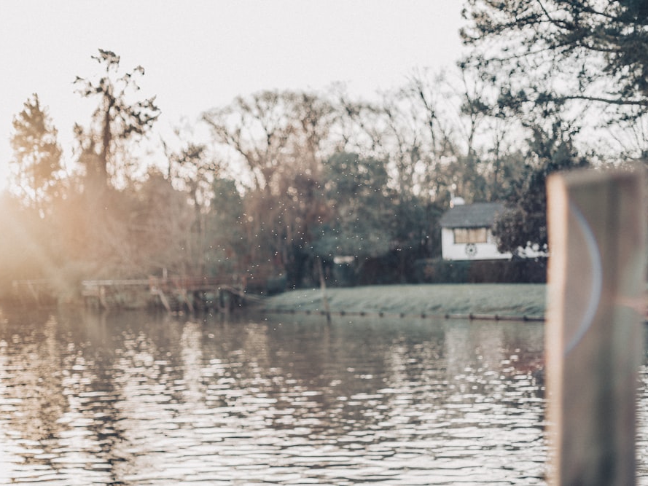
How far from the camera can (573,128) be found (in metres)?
26.7

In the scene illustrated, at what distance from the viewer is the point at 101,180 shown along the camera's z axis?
65.7 meters

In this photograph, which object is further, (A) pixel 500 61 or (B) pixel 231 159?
(B) pixel 231 159

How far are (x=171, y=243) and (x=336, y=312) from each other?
15401 millimetres

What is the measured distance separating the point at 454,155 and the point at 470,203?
7722mm

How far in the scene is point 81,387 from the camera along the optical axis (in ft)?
74.5

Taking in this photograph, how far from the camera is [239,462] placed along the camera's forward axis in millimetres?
13536

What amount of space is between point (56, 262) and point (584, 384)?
7731 cm

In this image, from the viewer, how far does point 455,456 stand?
13513mm

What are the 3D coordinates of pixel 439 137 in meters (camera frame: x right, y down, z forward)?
(8.46, -7.71, 68.27)

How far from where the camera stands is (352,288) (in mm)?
58130

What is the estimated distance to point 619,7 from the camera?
24.4m

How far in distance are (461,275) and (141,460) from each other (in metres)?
43.9

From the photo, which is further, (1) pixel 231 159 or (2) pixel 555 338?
(1) pixel 231 159

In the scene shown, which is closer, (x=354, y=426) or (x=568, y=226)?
(x=568, y=226)

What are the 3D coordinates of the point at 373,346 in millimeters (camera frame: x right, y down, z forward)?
(1673, 3495, 31583)

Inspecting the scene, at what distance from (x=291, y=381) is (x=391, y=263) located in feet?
129

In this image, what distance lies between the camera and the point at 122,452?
14.6m

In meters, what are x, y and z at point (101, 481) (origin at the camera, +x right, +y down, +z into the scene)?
(-2.99, 3.21, 12.55)

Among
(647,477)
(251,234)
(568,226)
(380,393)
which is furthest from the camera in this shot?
(251,234)

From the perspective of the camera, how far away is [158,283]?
58.1 meters

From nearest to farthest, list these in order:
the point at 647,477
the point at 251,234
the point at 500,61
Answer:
1. the point at 647,477
2. the point at 500,61
3. the point at 251,234

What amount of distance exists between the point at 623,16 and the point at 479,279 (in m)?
32.3
